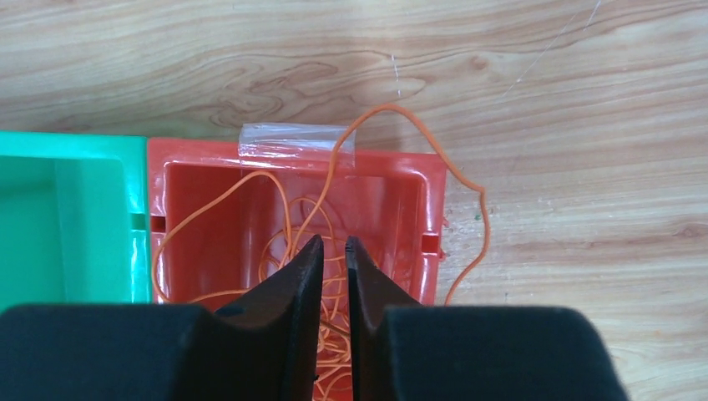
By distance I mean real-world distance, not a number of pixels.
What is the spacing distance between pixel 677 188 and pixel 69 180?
1.212 ft

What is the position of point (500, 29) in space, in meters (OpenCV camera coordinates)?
(0.084, -0.094, 0.199)

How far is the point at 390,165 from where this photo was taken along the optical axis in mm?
138

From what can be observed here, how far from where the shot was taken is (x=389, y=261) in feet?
0.713

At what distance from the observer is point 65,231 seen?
23.3 centimetres

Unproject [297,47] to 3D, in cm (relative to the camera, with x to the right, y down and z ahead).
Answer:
(-3.1, -8.8, 20.8)

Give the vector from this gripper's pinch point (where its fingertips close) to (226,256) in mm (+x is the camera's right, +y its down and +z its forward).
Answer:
(-63, 13, 50)

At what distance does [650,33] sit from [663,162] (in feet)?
0.235

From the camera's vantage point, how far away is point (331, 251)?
0.727 feet

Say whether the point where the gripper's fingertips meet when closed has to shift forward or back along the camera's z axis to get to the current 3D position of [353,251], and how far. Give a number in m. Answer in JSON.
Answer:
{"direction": "back", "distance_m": 0.025}

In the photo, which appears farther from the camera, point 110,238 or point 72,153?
point 110,238

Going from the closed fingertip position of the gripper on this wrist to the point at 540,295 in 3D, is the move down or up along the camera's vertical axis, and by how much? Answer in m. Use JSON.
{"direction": "down", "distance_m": 0.041}

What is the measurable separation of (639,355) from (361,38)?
260 millimetres

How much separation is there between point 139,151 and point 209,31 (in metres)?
0.103

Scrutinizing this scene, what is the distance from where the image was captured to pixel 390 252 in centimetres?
21.7

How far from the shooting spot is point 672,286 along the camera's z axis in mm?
215

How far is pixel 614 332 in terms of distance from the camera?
0.223 metres

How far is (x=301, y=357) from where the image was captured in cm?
8.2

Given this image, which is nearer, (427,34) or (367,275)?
(367,275)

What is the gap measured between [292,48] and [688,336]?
11.69 inches

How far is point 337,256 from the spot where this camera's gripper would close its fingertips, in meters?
0.074

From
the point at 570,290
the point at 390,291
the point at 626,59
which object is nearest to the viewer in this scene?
the point at 390,291

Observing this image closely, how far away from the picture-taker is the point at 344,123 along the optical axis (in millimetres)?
213

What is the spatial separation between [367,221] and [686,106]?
19.0 cm

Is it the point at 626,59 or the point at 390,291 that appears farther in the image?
the point at 626,59

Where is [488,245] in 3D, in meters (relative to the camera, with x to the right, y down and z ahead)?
(0.084, 0.028, 0.219)

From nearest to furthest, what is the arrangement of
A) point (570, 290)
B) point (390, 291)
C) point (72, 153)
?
point (390, 291), point (72, 153), point (570, 290)
